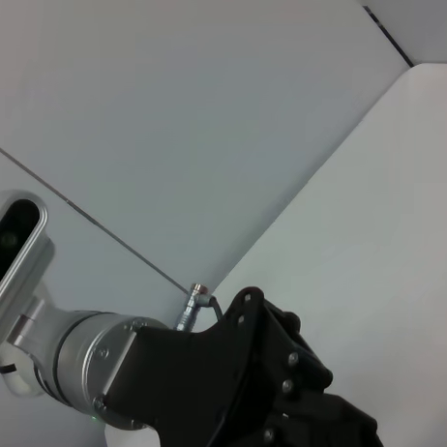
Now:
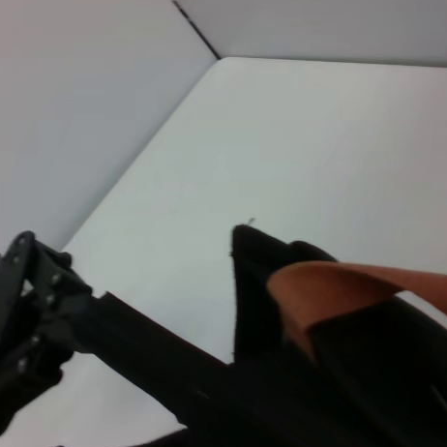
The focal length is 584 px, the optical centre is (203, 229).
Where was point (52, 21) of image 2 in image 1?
[238, 36]
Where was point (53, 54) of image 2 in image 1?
[237, 69]
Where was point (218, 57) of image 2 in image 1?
[410, 64]
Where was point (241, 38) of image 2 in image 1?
[441, 41]
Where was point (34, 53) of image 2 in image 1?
[219, 69]
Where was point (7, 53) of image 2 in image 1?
[193, 71]
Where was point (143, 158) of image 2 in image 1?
[323, 173]
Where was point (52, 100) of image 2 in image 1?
[234, 115]
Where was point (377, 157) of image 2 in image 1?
out of view
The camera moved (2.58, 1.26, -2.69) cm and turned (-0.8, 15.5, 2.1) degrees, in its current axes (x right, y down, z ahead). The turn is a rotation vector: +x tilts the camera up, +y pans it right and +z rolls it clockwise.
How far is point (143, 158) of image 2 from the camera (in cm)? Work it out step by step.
Same point in image 1: (323, 173)
Lens distortion: small
Corrected for the turn = (323, 173) rotated by (0.8, -15.5, -2.1) degrees = (161, 164)
Shift in x = 161 - 143 = 18 px
Pixels from centre = 161 - 203 = -42 px
Depth = (focal length · move right - pixels from centre · move ahead) / shift = (584 · 2.58 - (-42) · (-2.69)) / 18 = (1506.72 - 112.98) / 18 = 1393.74 / 18 = 77.4 cm
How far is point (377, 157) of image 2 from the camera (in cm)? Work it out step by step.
Same point in image 1: out of view, so can't triangulate
Estimated depth ≈ 50.6 cm
